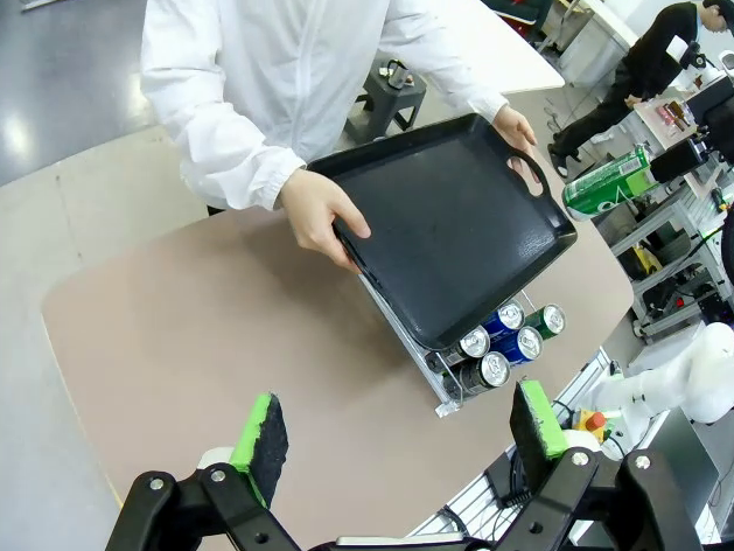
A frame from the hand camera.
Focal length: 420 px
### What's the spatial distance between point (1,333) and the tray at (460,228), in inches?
63

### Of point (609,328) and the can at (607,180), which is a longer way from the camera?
point (609,328)

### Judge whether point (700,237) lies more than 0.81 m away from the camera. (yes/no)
yes

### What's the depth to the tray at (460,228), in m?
0.59

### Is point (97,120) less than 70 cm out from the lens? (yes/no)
no

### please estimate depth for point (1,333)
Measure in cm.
112

